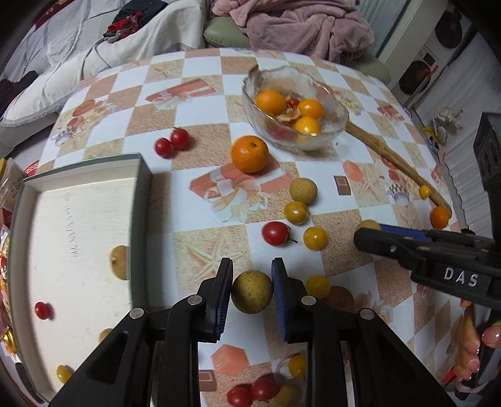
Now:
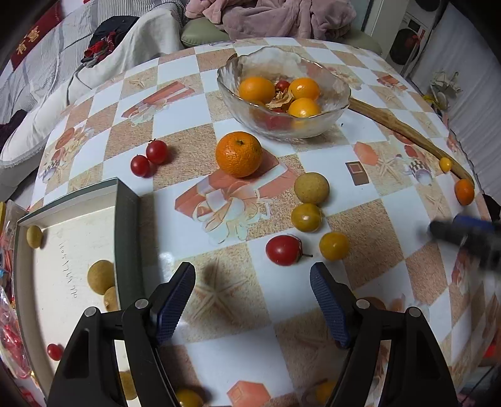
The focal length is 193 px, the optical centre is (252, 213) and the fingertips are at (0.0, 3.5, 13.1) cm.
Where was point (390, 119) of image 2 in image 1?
[380, 145]
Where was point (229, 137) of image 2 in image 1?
[246, 139]
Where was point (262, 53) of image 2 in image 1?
[281, 71]
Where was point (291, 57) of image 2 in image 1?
[304, 78]
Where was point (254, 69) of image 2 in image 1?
[272, 82]
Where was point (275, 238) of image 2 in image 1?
[271, 222]
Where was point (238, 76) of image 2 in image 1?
[257, 87]
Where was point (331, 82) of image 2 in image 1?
[334, 106]
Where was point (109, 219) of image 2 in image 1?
[122, 189]
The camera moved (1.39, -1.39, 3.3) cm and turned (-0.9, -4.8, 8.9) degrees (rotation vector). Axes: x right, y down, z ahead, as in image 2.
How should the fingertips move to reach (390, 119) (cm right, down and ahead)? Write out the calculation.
Match in image 1: (380, 145)
Lens distortion: too large to triangulate
Depth ≈ 18.7 cm
Right of the camera ≈ 18.5 cm
Down from the camera ≈ -12.7 cm
Offset = (right, down, depth) − fingertips = (18.5, -12.7, 18.7) − (0.0, 3.5, 13.1) = (18.5, -16.2, 5.6) cm
If I closed now, would that point be between the fingertips? no
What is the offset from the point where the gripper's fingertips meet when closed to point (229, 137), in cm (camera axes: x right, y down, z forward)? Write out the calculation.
Match in image 1: (246, 139)
Lens distortion: small
With the camera's turn undone = (246, 139) rotated by (0.9, 4.8, -8.9) degrees = (250, 136)
Shift in x = 250 − 229 = 21 px
Pixels from centre = 250 − 252 = -2 px
Depth = (focal length × move right − pixels from centre × move ahead) ÷ shift = (193 × 1.39 − (-2) × 3.3) ÷ 21 = (268.27 − (-6.6)) ÷ 21 = 274.87 ÷ 21 = 13.1 cm
Right of the camera ≈ -1.6 cm
Down from the camera ≈ -5.5 cm
Offset = (right, down, depth) − fingertips = (-1.6, -5.5, 13.1) − (0.0, 3.5, 13.1) = (-1.6, -9.0, 0.0) cm
If I closed now, would that point be between the fingertips? no
